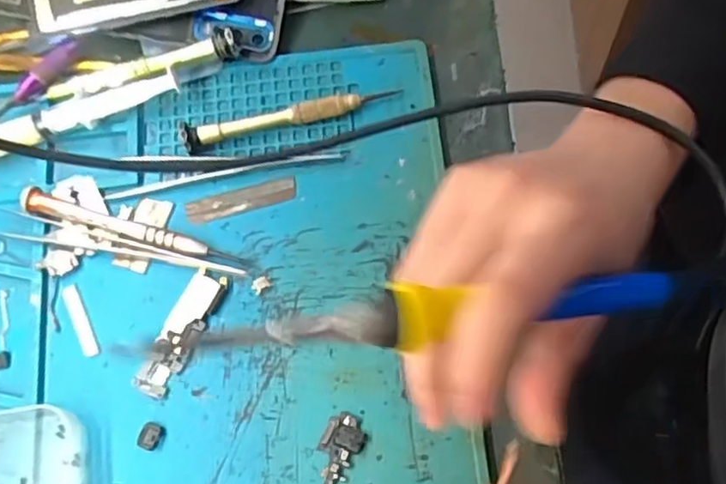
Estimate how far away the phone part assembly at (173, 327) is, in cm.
30.2
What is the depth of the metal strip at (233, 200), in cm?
32.2
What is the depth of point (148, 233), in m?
0.304
